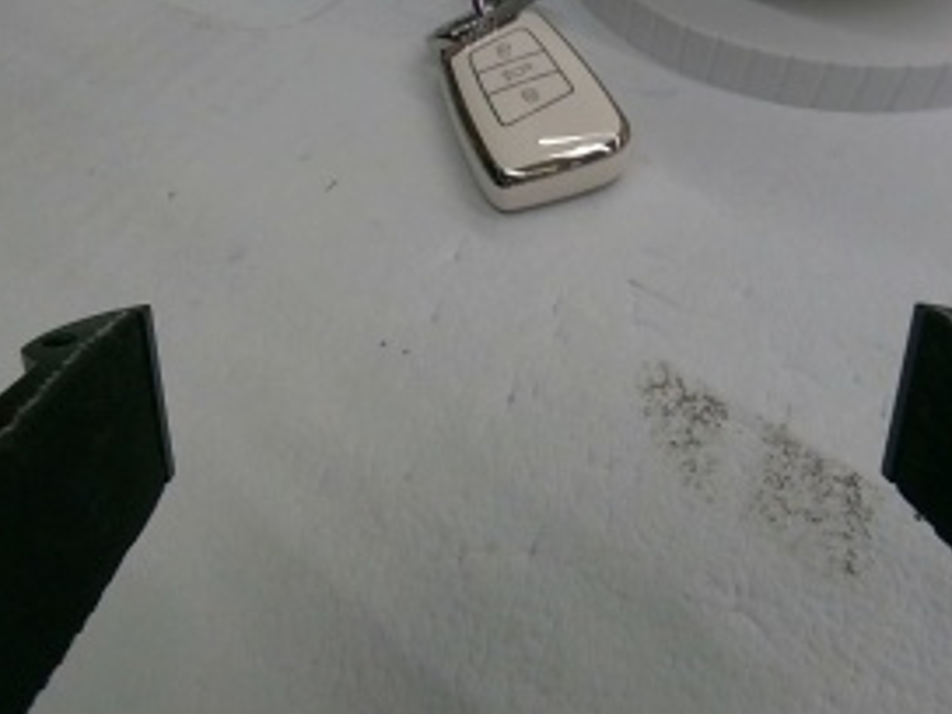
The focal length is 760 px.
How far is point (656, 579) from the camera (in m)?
0.141
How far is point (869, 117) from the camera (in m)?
0.211
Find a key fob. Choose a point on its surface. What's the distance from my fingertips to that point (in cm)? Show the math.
Where the fingertips would meet: at (503, 348), depth ≈ 11.2 cm
Key fob: at (540, 120), depth ≈ 19.4 cm
Forward = object depth − fingertip depth = 19.4 − 11.2 = 8.2 cm
Right of the fingertips ≈ 1.6 cm
Down from the fingertips ≈ -5.3 cm
Total distance = √(forward² + right² + down²) = √(8.2² + 1.6² + (-5.3)²) = 9.9 cm
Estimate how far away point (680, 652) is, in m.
0.133
